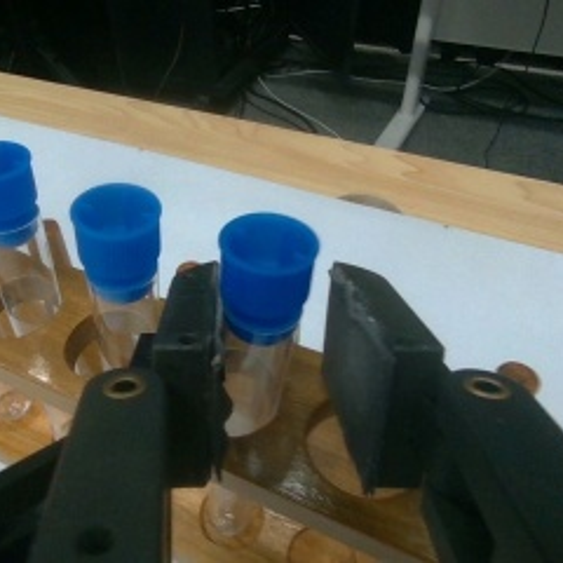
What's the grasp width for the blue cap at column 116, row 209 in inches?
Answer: around 0.5 inches
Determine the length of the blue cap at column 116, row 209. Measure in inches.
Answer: around 0.8 inches
